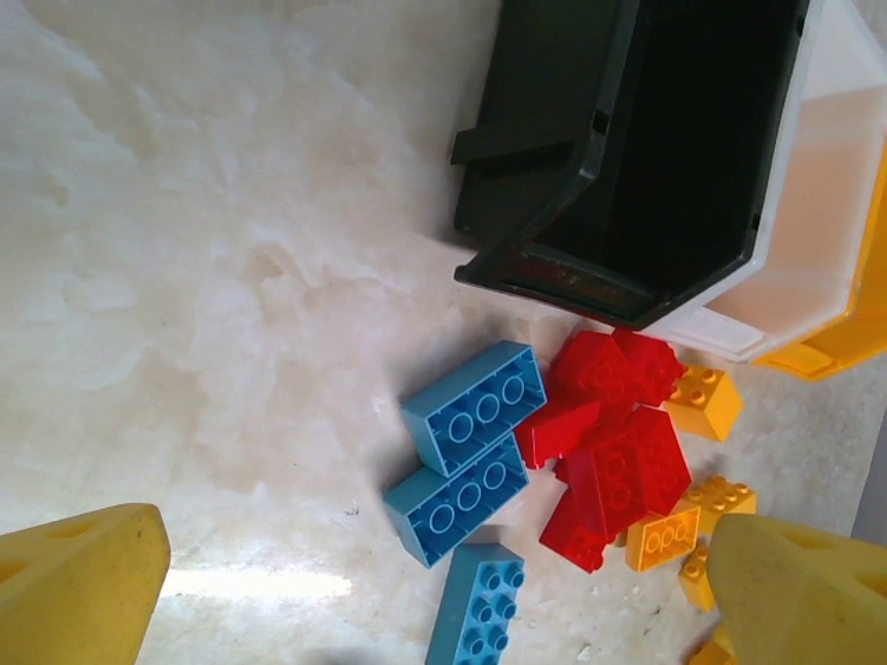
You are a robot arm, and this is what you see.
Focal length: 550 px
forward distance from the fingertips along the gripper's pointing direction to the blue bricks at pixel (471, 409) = 5.2 in.
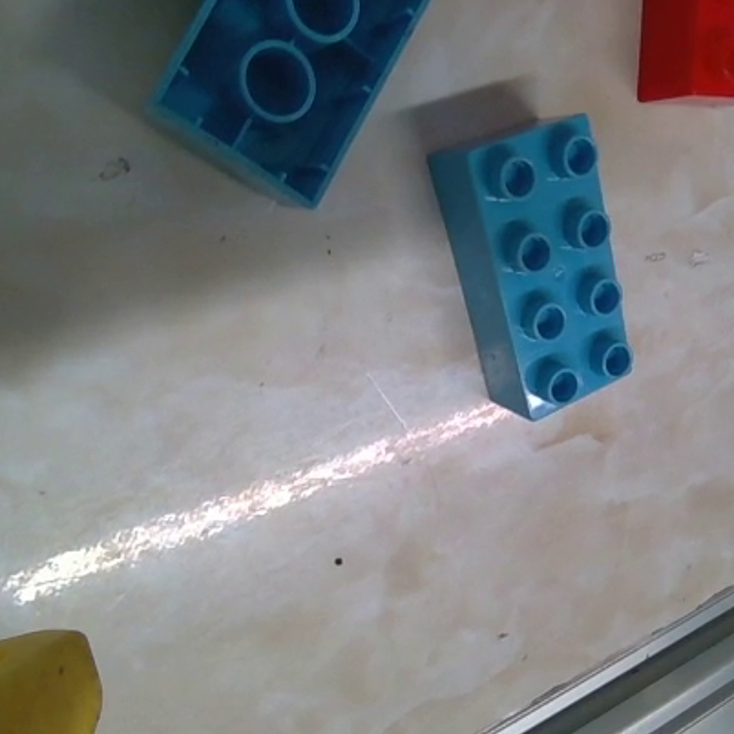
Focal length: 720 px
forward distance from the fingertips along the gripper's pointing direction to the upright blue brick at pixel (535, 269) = 3.3 in.
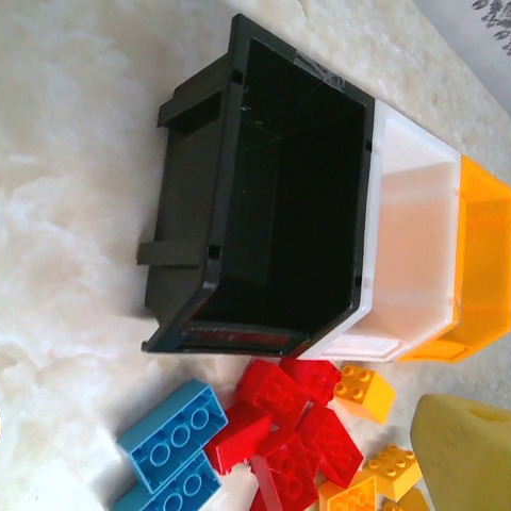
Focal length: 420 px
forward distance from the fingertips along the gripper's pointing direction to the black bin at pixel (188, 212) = 5.7 in.
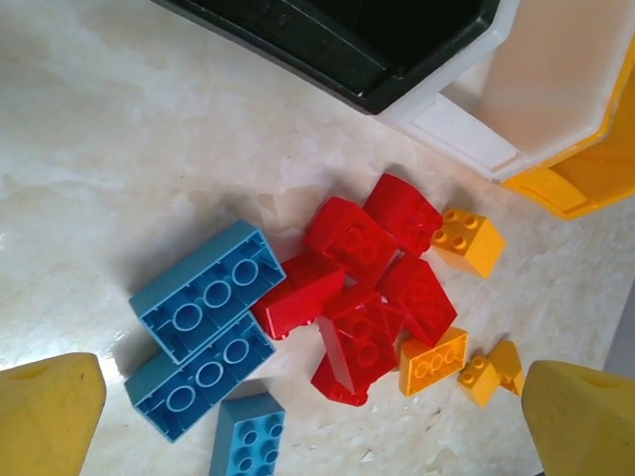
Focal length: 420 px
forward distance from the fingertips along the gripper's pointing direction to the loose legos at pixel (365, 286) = 4.9 in.
